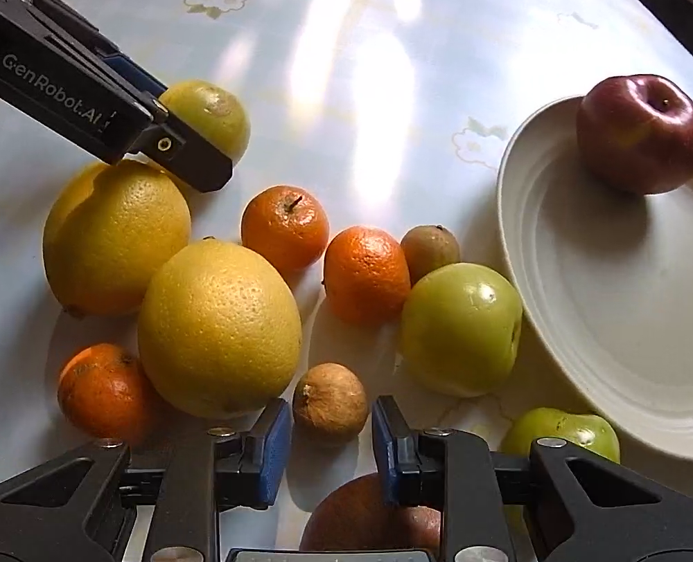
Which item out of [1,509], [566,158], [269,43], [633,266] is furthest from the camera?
[269,43]

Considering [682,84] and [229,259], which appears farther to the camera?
[682,84]

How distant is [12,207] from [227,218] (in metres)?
0.115

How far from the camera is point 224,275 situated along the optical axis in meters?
0.159

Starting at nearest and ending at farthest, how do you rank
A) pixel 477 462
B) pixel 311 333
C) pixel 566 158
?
pixel 477 462, pixel 311 333, pixel 566 158

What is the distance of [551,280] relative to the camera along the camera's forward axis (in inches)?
8.62

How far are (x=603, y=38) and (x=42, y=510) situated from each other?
40.7 centimetres

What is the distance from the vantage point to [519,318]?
0.176m

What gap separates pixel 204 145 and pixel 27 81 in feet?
0.282

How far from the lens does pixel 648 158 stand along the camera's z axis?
8.12 inches

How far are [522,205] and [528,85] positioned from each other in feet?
0.337

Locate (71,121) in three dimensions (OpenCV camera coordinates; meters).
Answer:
(-0.076, -0.045, 0.125)

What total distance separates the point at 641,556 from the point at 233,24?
12.64 inches

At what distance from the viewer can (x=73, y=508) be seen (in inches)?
2.48

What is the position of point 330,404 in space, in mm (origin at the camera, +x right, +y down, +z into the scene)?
(-4, 36, 148)

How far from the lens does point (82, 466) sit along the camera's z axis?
0.261 feet

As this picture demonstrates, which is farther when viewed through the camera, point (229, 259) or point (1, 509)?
point (229, 259)

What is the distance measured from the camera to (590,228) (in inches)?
9.20

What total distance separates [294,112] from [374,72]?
0.055 m

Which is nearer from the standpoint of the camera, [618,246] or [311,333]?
[311,333]

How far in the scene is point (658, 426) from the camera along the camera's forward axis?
0.184 metres

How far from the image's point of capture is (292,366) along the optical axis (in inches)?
6.40

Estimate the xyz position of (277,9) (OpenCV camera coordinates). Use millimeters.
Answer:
(-43, -172, 294)
